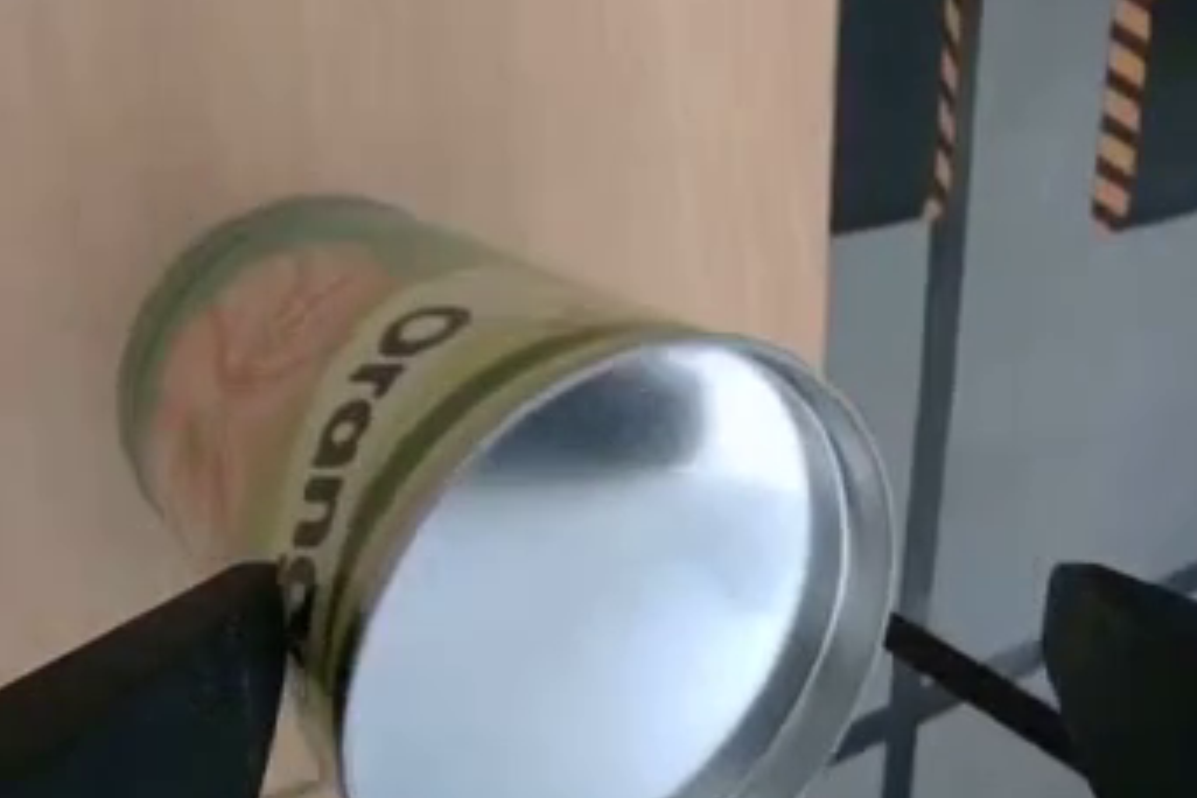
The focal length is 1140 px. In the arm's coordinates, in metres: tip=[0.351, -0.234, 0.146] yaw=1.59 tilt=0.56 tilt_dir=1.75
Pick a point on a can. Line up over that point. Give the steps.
Can: pixel (551, 484)
Spot straight below the gripper: (599, 549)
Gap right in the picture: about -0.007 m
Gap up in the picture: about 0.009 m
Picture right, in the arm's axes = (cos(yaw), sin(yaw)) = (cos(1.59), sin(1.59)) = (-0.019, 1.000)
Picture up, in the arm's axes = (-sin(yaw), cos(yaw)) = (-1.000, -0.019)
Move = gap right * picture right + gap up * picture up = -0.007 * (-0.019, 1.000) + 0.009 * (-1.000, -0.019) = (-0.009, -0.007) m
Target = tip + move = (0.351, -0.234) + (-0.009, -0.007) = (0.342, -0.241) m
Distance to move = sqrt((-0.009)^2 + (-0.007)^2) = 0.011 m
Lined up to begin with (within 0.02 m)? 0.011 < 0.02, so yes
